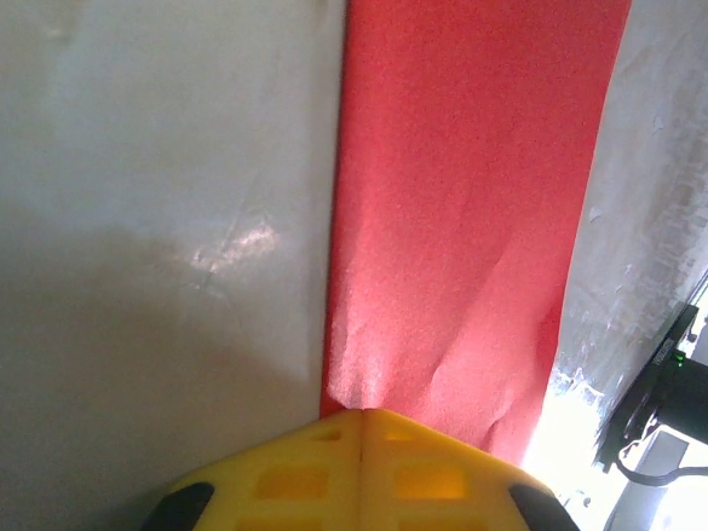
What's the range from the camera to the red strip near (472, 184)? About 93 mm.
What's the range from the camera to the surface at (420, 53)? About 70 mm.
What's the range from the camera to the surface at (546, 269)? About 138 mm.
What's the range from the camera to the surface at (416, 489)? About 73 mm.
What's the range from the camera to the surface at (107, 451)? About 56 mm.
